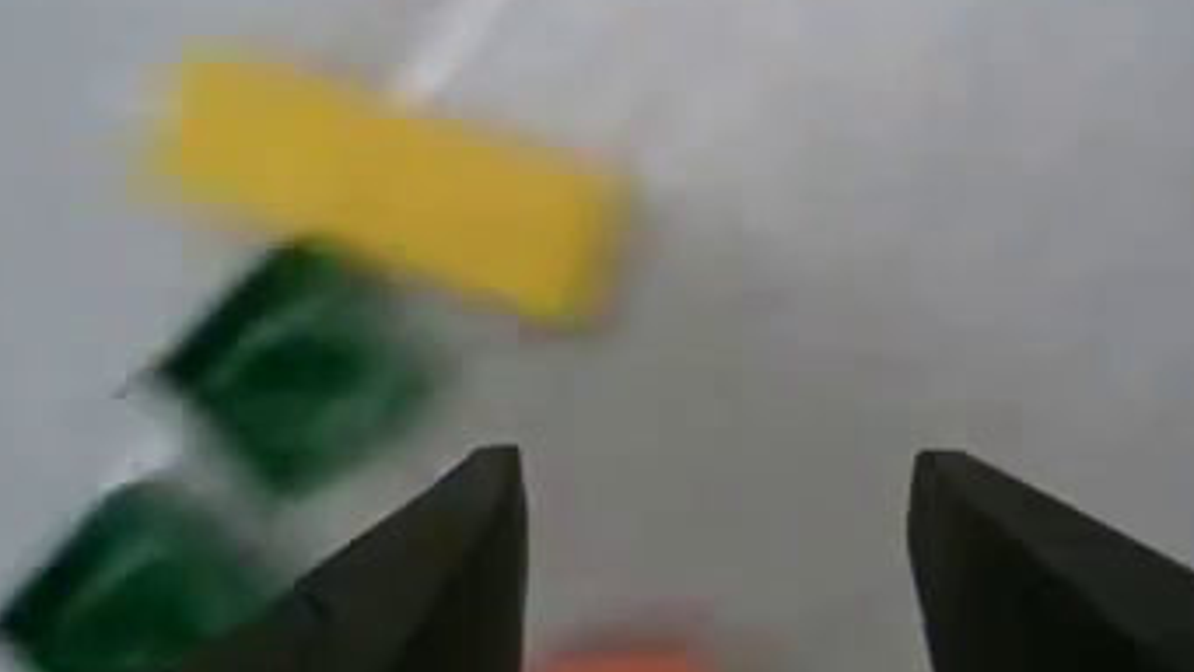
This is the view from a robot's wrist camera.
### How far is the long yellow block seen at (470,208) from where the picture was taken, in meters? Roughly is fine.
about 0.18 meters

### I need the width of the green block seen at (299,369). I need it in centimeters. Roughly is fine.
about 4 centimeters

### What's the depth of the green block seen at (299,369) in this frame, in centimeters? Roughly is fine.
about 19 centimeters

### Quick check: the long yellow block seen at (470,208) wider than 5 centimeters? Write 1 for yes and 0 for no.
0

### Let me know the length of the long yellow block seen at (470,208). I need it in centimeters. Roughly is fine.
about 8 centimeters

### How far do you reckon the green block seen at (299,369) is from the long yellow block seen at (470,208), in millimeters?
about 40 millimeters

